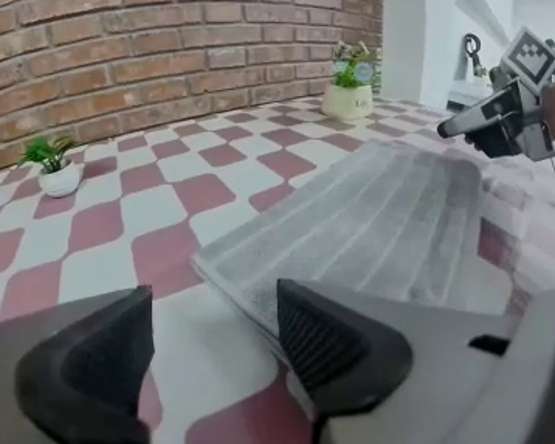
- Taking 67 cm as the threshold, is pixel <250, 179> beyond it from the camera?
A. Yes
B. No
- B
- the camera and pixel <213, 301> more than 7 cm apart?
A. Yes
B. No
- A
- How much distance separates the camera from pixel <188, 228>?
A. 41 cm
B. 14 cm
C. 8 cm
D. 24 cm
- D
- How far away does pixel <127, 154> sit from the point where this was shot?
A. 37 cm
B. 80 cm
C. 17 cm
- A
